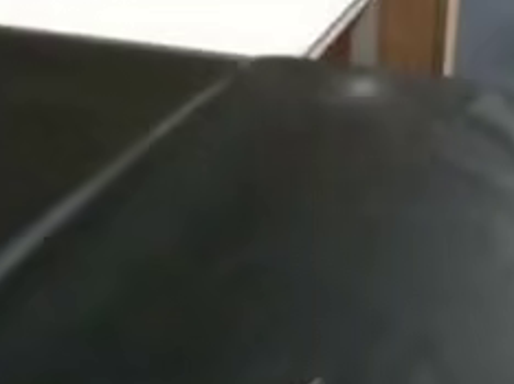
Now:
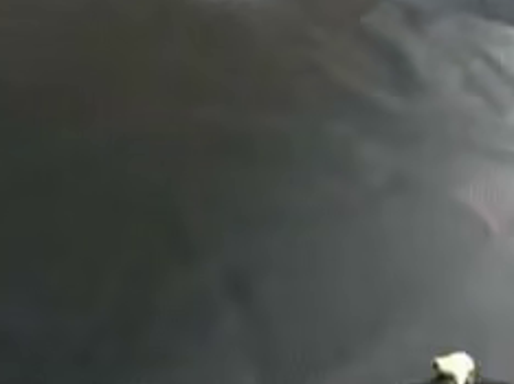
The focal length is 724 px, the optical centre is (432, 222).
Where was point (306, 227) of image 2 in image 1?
[462, 299]
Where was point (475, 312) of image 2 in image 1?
out of view
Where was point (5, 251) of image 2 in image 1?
[242, 337]
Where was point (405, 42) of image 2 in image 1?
[509, 124]
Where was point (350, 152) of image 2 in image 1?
[484, 231]
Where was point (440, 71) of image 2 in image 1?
out of view
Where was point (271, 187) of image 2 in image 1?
[427, 268]
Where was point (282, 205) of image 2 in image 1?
[439, 282]
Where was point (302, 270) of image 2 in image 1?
[466, 336]
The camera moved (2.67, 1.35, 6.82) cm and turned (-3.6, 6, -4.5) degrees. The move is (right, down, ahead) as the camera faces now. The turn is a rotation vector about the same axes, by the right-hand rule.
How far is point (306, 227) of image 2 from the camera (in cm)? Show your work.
In image 1: (462, 299)
Lens distortion: small
Without the rotation = (462, 299) rotated by (3.6, -6, 4.5) degrees = (382, 252)
Disparity in x = 382 - 306 = 76 px
Pixels from centre = 382 - 432 = -50 px
Depth = (focal length · move right - pixels from centre · move ahead) / disparity = (724 · 2.67 - (-50) · 6.82) / 76 = (1933.08 - (-341)) / 76 = 2274.08 / 76 = 29.9 cm
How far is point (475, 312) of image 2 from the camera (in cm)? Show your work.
In image 1: out of view, so can't triangulate
Estimated depth ≈ 27.7 cm
